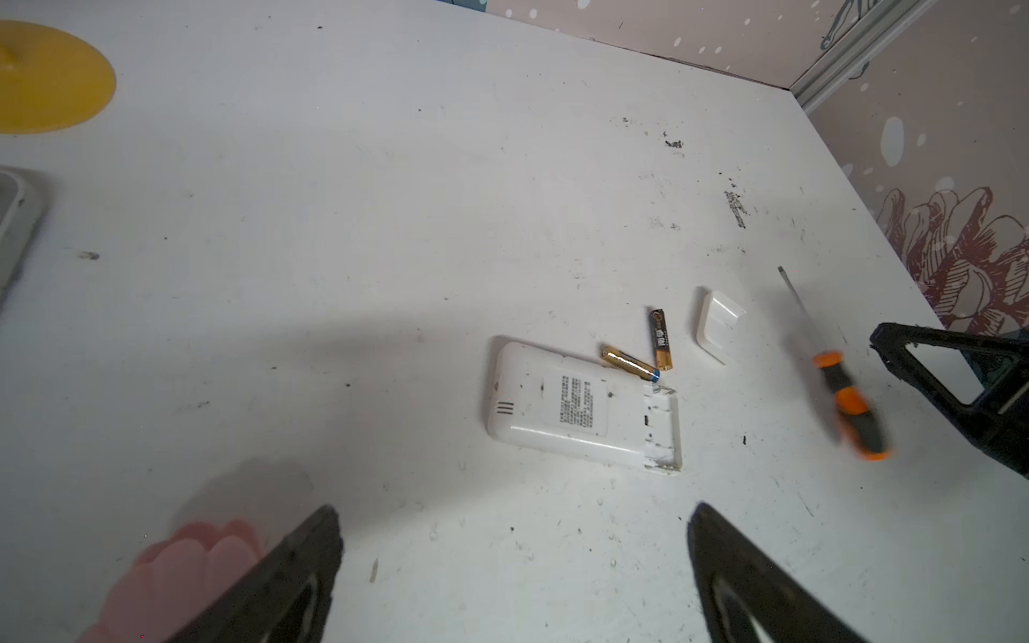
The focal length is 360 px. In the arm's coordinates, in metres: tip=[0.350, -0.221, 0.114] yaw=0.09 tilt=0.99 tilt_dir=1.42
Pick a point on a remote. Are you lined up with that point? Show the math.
Remote: pixel (579, 414)
Spot straight below the gripper: (437, 519)
Error right in the picture ≈ 0.075 m
Error up in the picture ≈ 0.049 m
Picture right, in the arm's axes = (cos(yaw), sin(yaw)) = (cos(0.09), sin(0.09)) = (0.996, 0.090)
Picture up, in the arm's axes = (-sin(yaw), cos(yaw)) = (-0.090, 0.996)
Move = error right * picture right + error up * picture up = 0.075 * (0.996, 0.090) + 0.049 * (-0.090, 0.996) = (0.070, 0.056) m
New position = tip + move = (0.350, -0.221) + (0.070, 0.056) = (0.420, -0.165) m
Distance to move = sqrt(0.070^2 + 0.056^2) = 0.090 m
Lined up (within 0.02 m)? 0.090 >= 0.02, so no
